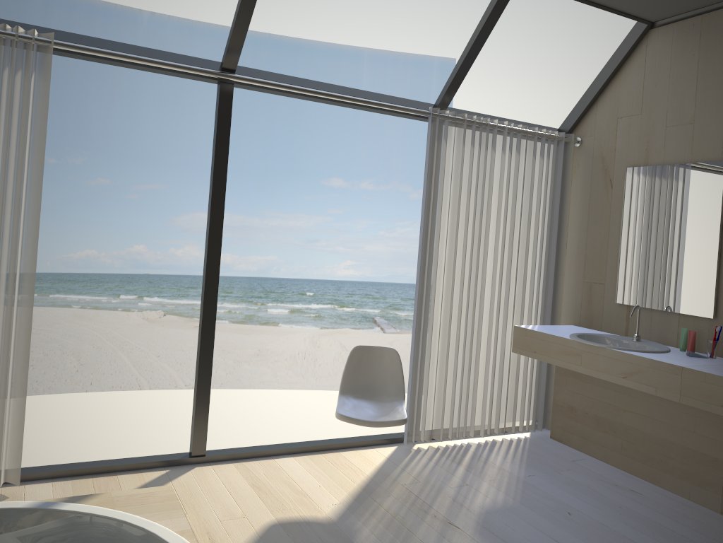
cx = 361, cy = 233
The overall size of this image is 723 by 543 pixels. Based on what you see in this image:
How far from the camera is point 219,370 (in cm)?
1362

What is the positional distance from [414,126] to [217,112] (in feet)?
37.6

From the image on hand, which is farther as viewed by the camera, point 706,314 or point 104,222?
point 104,222

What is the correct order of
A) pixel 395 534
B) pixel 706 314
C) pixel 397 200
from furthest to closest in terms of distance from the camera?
pixel 397 200 > pixel 706 314 > pixel 395 534

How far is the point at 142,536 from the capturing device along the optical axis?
7.50 feet

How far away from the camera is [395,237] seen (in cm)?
1444

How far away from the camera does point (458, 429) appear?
157 inches

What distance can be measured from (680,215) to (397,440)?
217 cm

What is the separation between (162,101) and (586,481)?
11724 millimetres

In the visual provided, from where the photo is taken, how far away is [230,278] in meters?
13.6

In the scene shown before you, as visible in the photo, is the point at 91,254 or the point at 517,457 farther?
the point at 91,254

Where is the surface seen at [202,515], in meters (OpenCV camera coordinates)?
(-0.70, 1.25, 2.76)

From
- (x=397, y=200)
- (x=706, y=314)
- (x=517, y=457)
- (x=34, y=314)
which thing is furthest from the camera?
(x=397, y=200)

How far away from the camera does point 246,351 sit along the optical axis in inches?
543

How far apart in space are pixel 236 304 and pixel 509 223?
34.0 ft

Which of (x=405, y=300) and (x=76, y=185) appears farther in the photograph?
(x=405, y=300)

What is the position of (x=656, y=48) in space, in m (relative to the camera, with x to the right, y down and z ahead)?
(1.84, -1.16, 3.90)

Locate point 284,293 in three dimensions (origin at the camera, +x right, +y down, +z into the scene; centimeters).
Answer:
(-173, 134, 1397)

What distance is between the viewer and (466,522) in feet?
9.52

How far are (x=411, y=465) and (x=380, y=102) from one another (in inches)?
82.4

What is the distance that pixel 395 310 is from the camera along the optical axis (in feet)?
47.4

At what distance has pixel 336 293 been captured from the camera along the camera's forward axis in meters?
14.2

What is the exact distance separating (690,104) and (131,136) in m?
11.4
